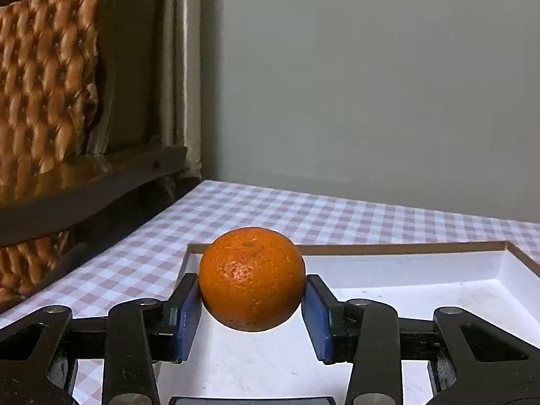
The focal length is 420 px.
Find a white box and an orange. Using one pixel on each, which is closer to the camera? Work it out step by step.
White box: pixel (491, 280), depth: about 37.7 cm
Orange: pixel (251, 277), depth: about 13.4 cm
Comparison: 13.4 < 37.7
Closer to the camera: orange
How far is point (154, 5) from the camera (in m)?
0.624
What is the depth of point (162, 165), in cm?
61.6
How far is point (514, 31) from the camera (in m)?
0.510
